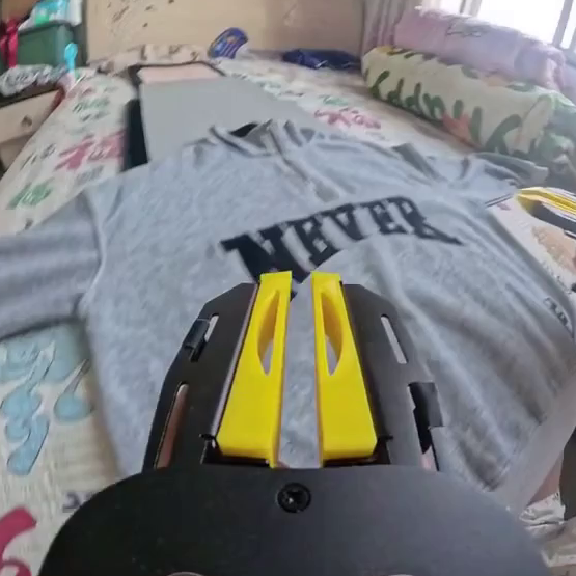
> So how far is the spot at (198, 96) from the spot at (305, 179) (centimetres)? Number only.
91.1
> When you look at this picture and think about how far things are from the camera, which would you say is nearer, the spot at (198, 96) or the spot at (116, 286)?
spot at (116, 286)
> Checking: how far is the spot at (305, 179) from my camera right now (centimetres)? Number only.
64.0
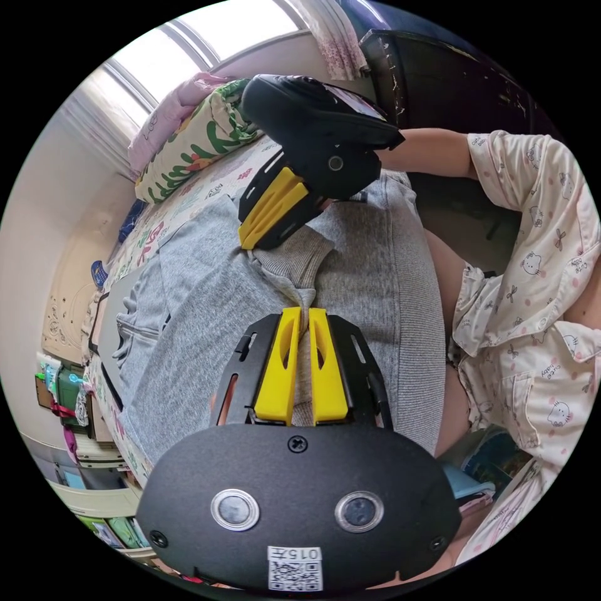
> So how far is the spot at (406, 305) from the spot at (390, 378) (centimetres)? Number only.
10.1
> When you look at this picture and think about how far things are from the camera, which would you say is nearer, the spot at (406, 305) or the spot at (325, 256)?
spot at (406, 305)
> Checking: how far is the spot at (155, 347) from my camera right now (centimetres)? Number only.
37.8
